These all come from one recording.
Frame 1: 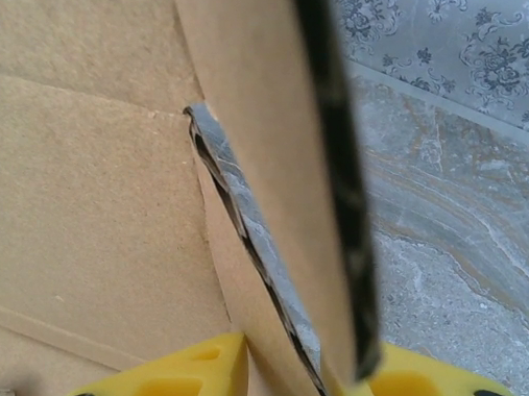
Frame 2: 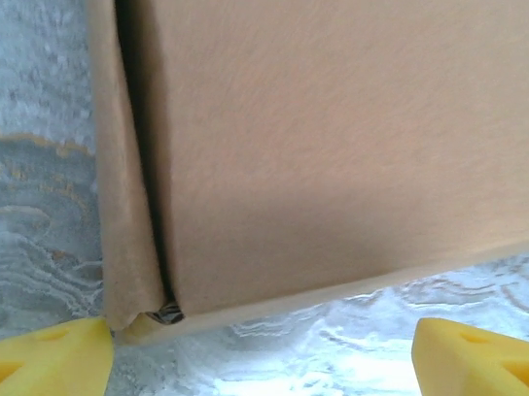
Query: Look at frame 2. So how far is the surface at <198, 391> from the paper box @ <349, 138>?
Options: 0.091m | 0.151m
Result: 0.091m
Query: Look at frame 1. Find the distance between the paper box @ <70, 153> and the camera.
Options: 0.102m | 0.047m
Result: 0.102m
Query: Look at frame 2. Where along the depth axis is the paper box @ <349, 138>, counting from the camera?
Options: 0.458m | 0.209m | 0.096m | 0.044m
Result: 0.096m
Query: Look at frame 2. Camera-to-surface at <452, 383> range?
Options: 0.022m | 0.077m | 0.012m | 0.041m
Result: 0.077m
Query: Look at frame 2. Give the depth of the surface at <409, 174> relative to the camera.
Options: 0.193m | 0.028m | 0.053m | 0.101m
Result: 0.101m
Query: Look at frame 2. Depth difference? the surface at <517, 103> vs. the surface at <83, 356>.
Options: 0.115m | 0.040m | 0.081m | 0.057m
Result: 0.040m
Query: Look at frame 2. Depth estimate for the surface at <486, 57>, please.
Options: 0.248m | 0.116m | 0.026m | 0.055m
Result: 0.116m
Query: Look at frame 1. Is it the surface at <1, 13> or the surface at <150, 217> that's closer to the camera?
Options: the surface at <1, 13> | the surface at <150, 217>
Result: the surface at <1, 13>
